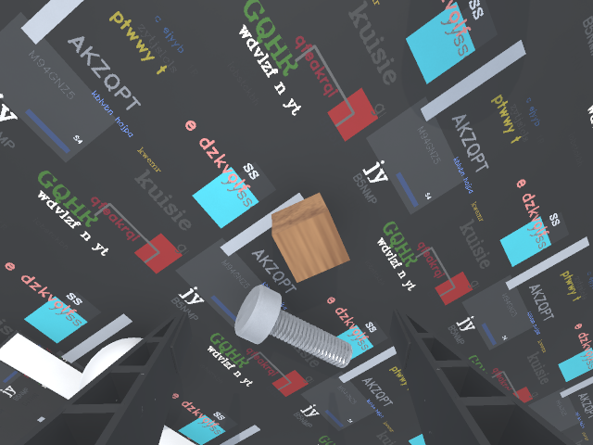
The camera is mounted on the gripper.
Operator: How distant is the bolt at (287, 327) from the gripper fingertips? In m, please. Round it.
Robot: 0.12 m
Operator: Need the left-right offset of the cube at (308, 237) wrt the fingertips. In m, please. Round it.
Robot: 0.01 m right
Operator: Robot, how far are your fingertips from the spot at (536, 275)? In m, please. Round it.
Robot: 0.24 m
Operator: How far from the tips of my gripper is the spot at (378, 244)? In m, please. Round it.
Robot: 0.14 m
